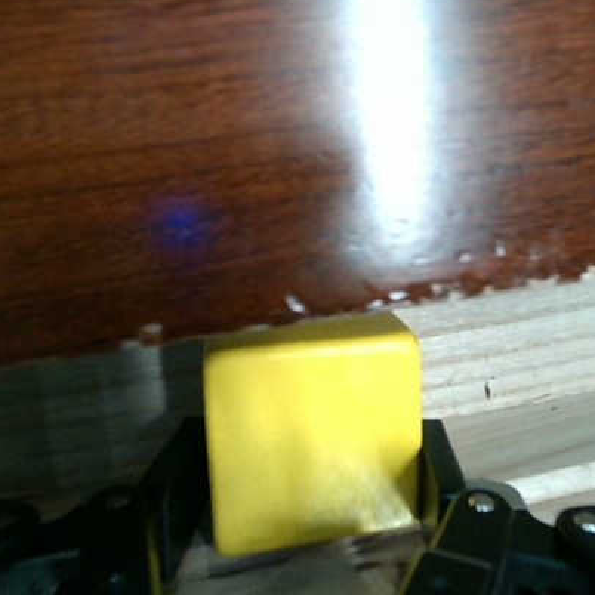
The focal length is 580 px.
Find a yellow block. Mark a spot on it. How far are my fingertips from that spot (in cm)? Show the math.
Where the fingertips would meet: pixel (318, 450), depth ≈ 16.4 cm
Yellow block: pixel (313, 425), depth ≈ 12.9 cm
Ahead = object depth - fingertip depth = 12.9 - 16.4 = -3.5 cm
Right of the fingertips ≈ 0.1 cm
Down from the fingertips ≈ -1.8 cm
Distance = sqrt(ahead^2 + right^2 + down^2) = sqrt((-3.5)^2 + 0.1^2 + (-1.8)^2) = 3.9 cm
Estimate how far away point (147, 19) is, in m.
0.079
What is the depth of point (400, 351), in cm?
13.3
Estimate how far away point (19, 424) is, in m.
0.165
